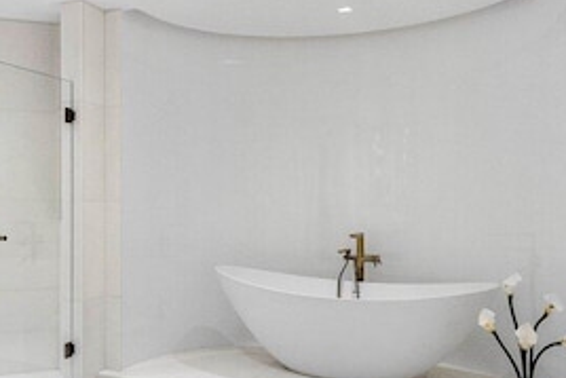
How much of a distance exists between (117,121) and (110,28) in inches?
23.6

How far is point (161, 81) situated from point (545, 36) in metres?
2.35

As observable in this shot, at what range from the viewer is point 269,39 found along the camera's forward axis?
15.5 ft

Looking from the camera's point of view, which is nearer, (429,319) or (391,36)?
(429,319)

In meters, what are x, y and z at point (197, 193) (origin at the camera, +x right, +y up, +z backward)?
(-0.66, -0.03, -4.49)

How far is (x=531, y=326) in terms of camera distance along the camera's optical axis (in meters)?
3.65

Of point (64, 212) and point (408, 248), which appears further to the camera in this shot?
point (408, 248)

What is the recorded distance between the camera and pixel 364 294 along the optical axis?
4.41 m

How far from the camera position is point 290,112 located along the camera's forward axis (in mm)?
4718

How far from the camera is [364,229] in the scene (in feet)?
15.1

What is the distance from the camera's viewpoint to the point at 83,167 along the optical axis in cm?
362

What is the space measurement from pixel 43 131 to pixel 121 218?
73 centimetres

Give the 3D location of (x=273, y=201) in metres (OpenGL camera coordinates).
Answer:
(-0.11, -0.09, -4.71)

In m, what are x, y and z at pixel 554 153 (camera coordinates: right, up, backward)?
(1.48, 0.21, -3.83)

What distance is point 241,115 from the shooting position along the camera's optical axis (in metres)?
4.69

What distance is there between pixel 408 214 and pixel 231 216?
125 centimetres

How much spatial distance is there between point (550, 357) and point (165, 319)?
2.33 meters

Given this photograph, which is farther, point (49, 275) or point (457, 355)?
point (457, 355)

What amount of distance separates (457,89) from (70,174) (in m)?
2.61

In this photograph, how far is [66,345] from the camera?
3598 mm

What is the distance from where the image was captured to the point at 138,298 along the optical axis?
3973mm
